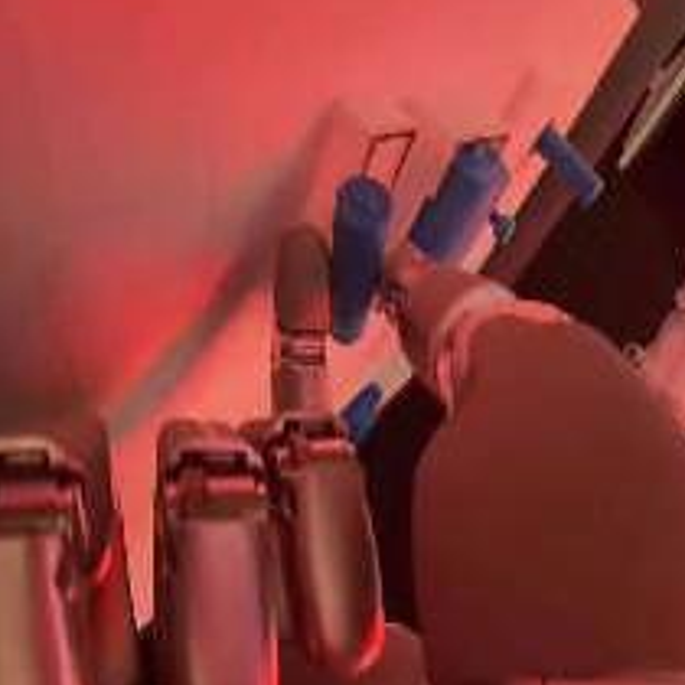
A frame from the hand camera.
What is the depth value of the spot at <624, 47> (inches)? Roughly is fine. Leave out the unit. 11
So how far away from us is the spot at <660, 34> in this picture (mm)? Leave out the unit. 341
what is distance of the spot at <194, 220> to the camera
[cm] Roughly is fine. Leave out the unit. 10
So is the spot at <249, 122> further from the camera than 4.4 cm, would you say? yes
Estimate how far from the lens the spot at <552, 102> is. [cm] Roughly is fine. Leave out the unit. 23
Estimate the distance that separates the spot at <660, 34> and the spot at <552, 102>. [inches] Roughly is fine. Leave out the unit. 11
